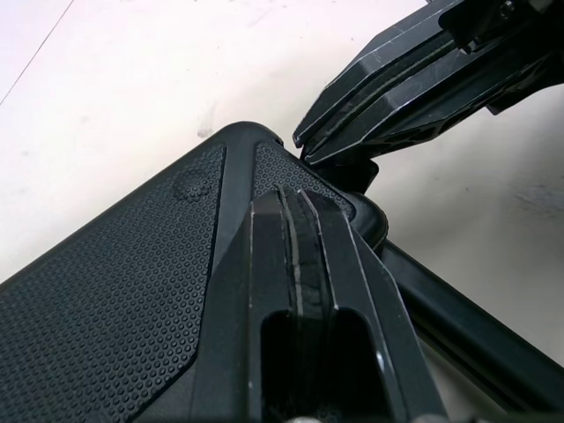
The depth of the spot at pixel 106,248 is 0.101m.
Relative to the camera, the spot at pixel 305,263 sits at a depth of 0.062m.
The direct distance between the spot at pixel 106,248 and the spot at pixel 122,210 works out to 0.014m.
